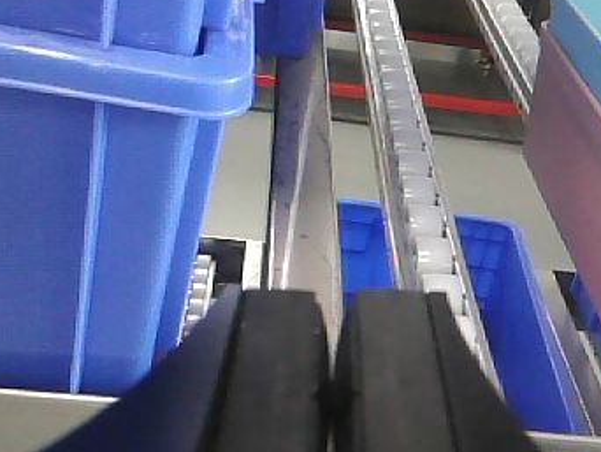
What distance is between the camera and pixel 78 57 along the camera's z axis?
0.282 metres

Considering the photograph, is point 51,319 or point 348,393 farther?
point 51,319

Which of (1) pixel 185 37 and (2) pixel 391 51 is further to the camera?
(2) pixel 391 51

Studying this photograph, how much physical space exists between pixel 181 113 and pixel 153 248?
0.066 meters

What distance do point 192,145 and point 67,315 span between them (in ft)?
0.295

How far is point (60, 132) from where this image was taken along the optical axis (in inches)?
11.80

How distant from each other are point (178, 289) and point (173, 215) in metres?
0.051

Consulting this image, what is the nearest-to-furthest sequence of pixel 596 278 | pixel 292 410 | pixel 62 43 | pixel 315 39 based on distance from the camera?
pixel 292 410 < pixel 62 43 < pixel 596 278 < pixel 315 39

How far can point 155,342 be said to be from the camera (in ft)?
1.228

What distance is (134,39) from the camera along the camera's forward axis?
11.73 inches

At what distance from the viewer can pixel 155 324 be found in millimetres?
366

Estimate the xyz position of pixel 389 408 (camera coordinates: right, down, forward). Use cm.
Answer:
(0.9, 1.9, 9.1)

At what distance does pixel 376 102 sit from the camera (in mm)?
731

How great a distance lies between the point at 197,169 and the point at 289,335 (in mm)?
235

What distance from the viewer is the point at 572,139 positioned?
0.554 m

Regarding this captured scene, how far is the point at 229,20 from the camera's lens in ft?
1.061

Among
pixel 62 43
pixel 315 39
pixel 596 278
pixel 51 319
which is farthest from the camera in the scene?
pixel 315 39

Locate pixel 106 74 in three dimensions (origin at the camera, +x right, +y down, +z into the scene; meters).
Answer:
(-0.064, -0.050, 0.285)

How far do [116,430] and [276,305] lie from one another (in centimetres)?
3.6

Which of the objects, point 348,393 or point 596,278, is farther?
point 596,278

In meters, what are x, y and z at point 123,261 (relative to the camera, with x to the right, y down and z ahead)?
(-0.069, 0.014, 0.339)

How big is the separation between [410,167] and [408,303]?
1.686 feet

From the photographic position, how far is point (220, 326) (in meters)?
0.109
